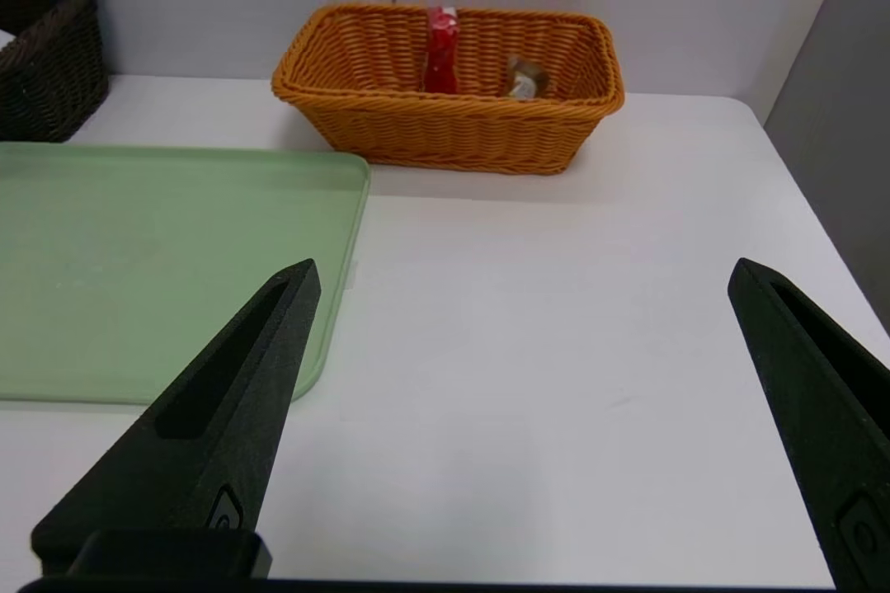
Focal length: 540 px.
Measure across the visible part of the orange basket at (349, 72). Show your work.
True size ≈ 28.0 cm
Edges: (272, 81), (623, 96)
Size in the image = √((623 - 272)² + (96 - 81)²) = 351 px
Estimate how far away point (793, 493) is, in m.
0.306
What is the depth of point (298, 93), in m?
0.418
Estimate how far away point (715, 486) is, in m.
0.308
